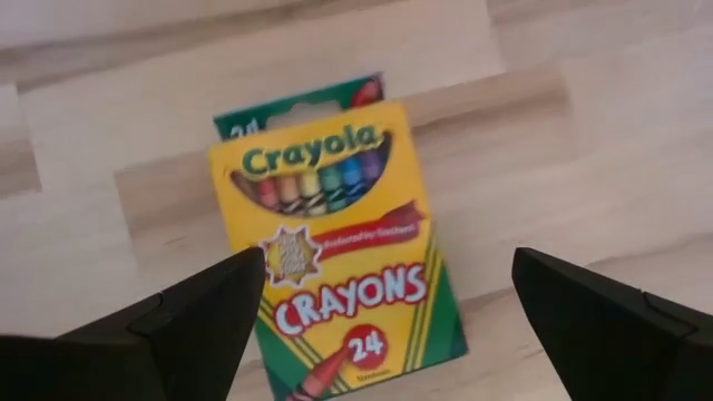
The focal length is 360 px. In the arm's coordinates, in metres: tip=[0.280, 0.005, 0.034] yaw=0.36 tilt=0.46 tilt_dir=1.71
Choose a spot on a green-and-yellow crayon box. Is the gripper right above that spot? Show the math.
Green-and-yellow crayon box: at (333, 233)
Going straight down, the gripper lands at: (385, 263)
Offset right in the image ≈ -0.017 m
Offset up in the image ≈ 0.011 m
Image right, in the arm's axes = (cos(yaw), sin(yaw)) = (cos(0.36), sin(0.36)) = (0.936, 0.352)
Image up, in the arm's axes = (-sin(yaw), cos(yaw)) = (-0.352, 0.936)
Move = offset right × image right + offset up × image up = -0.017 × (0.936, 0.352) + 0.011 × (-0.352, 0.936) = (-0.020, 0.004) m
New position = tip + move = (0.280, 0.005) + (-0.020, 0.004) = (0.260, 0.009) m
Length of the move = √((-0.020)² + 0.004²) = 0.02040 m
Lined up (within 0.02 m)? 0.02040 ≥ 0.02, so no
